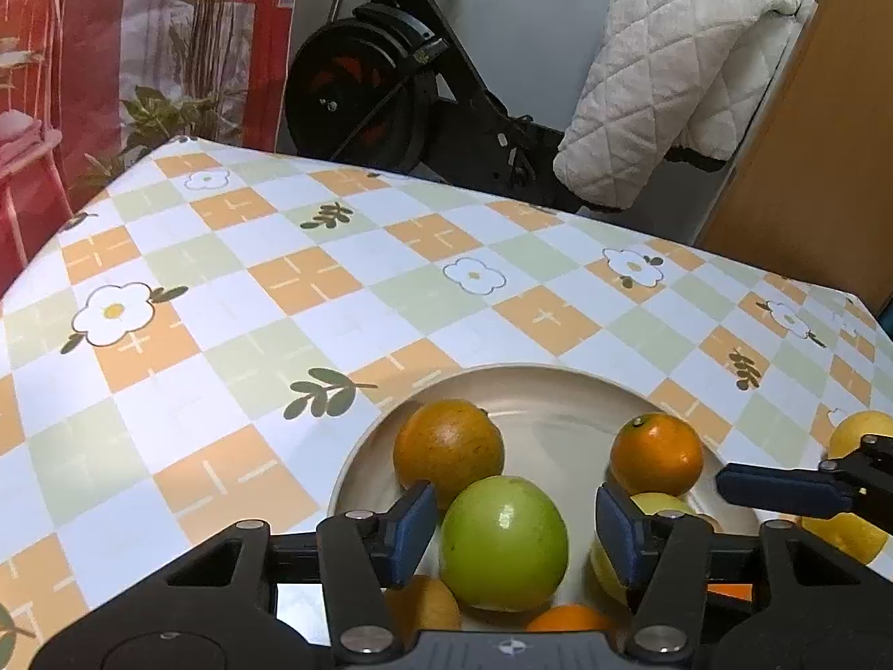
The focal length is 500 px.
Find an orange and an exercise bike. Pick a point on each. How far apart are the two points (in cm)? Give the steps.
Orange: pixel (448, 443), depth: about 17.8 cm
Exercise bike: pixel (405, 76), depth: about 95.3 cm
Difference across the image: about 72.6 cm
Depth difference = 95.3 - 17.8 = 77.5 cm
Distance = sqrt(difference across the image^2 + depth difference^2) = sqrt(72.6^2 + 77.5^2) = 106.2 cm
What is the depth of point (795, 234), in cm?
62.4
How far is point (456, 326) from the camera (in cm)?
29.5
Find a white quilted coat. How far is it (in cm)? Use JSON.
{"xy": [665, 76], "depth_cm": 65.4}
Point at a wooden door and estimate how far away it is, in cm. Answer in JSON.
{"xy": [878, 121], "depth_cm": 47.3}
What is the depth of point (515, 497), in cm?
16.1
